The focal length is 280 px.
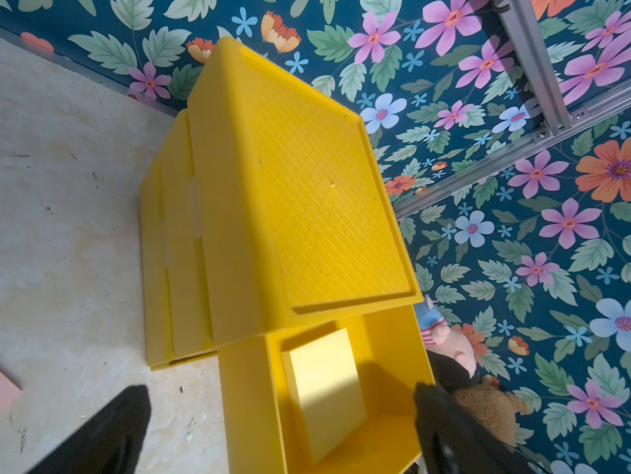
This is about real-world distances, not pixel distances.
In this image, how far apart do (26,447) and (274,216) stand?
269 millimetres

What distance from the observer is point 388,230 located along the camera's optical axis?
273 millimetres

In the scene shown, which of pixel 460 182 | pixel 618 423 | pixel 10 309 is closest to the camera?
pixel 10 309

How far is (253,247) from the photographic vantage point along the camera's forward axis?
0.517 ft

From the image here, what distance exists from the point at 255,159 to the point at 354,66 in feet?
1.22

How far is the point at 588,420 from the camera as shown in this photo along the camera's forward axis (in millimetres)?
598

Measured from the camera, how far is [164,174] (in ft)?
0.89

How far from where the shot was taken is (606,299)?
602 millimetres

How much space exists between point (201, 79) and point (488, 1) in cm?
43.1

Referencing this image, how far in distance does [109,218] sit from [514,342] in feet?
2.71

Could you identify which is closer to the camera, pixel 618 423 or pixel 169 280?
pixel 169 280

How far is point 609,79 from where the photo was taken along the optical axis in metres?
0.60

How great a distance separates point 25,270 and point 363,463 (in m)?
0.33

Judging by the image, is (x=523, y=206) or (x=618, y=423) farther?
(x=523, y=206)

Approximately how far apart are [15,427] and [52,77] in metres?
0.35

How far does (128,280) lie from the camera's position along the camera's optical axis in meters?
0.30

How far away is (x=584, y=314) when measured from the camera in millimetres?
620

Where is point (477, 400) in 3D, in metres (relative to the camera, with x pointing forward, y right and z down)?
(0.619, 0.329, 0.316)

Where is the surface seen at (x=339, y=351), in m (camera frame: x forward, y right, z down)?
(0.253, 0.019, 0.095)

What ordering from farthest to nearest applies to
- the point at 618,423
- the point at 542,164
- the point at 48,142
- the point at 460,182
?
1. the point at 460,182
2. the point at 542,164
3. the point at 618,423
4. the point at 48,142

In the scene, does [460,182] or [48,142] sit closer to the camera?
[48,142]

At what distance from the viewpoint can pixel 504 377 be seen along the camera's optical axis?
695mm

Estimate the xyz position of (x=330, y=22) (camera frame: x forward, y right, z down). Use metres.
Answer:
(0.397, 0.018, -0.277)
